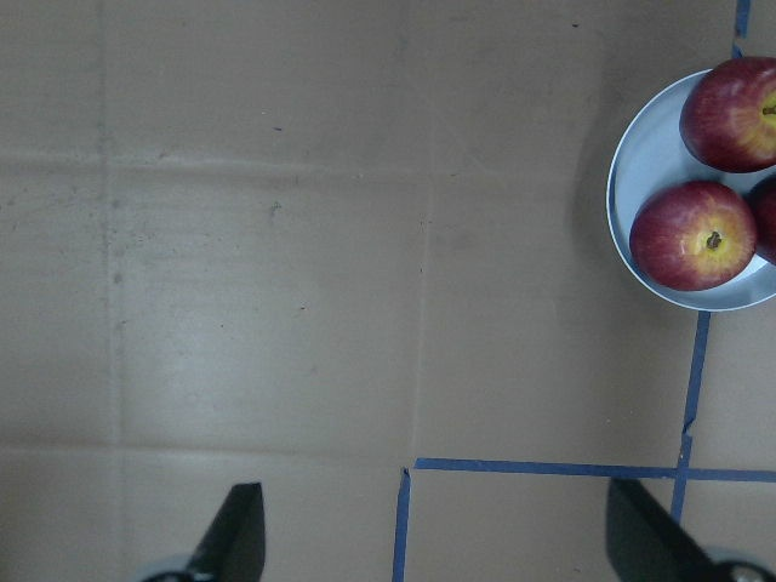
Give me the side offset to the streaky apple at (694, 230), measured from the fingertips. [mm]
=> 194 mm to the right
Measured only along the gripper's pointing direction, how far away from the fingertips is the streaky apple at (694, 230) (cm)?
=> 22.9 cm
